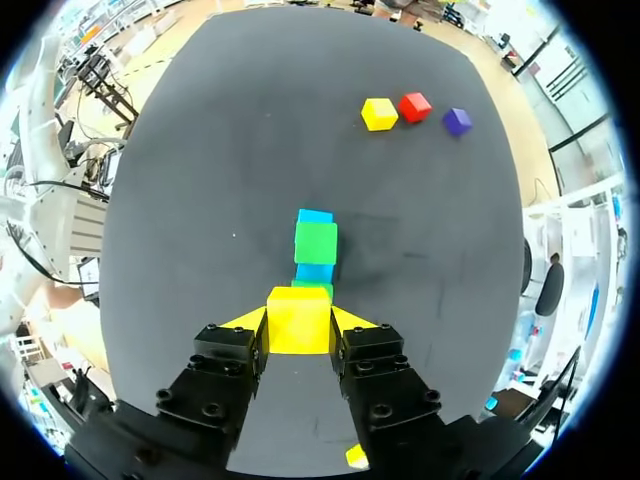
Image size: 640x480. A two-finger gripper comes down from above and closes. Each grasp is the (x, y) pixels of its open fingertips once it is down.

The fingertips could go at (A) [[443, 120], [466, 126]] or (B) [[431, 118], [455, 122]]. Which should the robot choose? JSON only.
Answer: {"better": "A", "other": "finger_hits_object"}

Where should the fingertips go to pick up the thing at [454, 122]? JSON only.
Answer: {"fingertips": [[434, 106], [473, 143]]}

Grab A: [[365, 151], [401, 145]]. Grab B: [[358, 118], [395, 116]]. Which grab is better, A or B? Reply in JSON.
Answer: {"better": "B", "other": "misses"}

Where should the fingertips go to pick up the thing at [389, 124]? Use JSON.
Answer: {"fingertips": [[350, 114], [399, 114]]}

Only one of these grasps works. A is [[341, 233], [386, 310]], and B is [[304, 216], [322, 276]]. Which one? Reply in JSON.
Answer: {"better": "B", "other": "finger_hits_object"}

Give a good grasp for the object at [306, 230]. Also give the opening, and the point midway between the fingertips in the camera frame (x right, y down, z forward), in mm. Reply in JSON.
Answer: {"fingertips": [[283, 244], [343, 245]], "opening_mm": 52, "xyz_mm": [6, 10, 179]}

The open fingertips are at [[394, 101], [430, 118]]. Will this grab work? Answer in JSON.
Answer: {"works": true}

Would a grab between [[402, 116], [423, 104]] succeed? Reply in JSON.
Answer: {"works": true}

